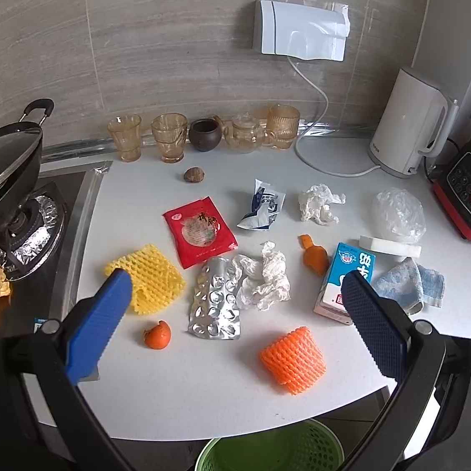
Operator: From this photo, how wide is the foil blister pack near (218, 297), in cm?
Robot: 5.8 centimeters
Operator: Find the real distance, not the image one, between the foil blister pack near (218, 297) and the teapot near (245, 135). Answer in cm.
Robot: 34.7 centimeters
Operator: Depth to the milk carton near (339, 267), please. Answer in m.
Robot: 0.329 meters
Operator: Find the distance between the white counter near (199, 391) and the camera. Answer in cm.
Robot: 24.7 centimeters
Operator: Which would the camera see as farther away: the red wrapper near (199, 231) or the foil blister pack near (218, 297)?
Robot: the red wrapper
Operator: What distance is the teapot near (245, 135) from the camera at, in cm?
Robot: 53.5 centimeters
